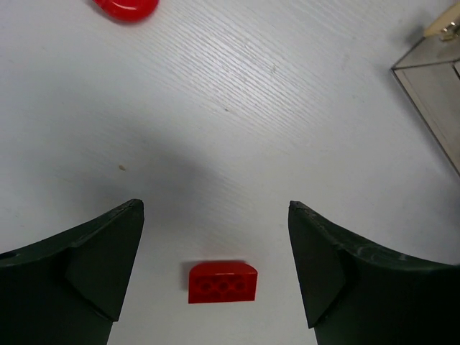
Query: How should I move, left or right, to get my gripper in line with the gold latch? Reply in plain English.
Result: I'm going with right.
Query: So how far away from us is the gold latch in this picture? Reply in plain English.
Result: It's about 206 mm away.
